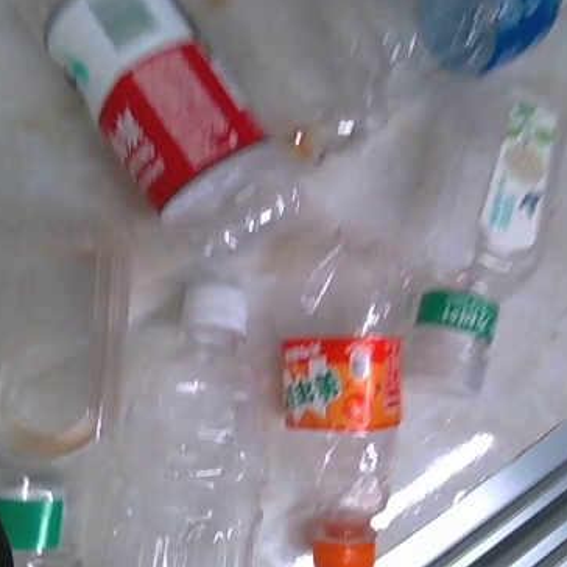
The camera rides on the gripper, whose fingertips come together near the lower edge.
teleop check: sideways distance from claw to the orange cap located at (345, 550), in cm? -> 1.8 centimetres right
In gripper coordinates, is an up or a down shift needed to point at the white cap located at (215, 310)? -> Down
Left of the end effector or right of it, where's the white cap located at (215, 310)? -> Left
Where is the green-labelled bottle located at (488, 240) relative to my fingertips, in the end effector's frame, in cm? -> 8.7 centimetres right, 2.1 centimetres down, 21.3 centimetres forward
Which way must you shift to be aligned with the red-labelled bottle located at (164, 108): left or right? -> Left
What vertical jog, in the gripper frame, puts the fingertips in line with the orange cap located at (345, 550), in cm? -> 14.6 centimetres down
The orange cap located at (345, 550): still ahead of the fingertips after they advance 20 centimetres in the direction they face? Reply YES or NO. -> NO
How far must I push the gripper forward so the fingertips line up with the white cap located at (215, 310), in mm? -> Roughly 182 millimetres
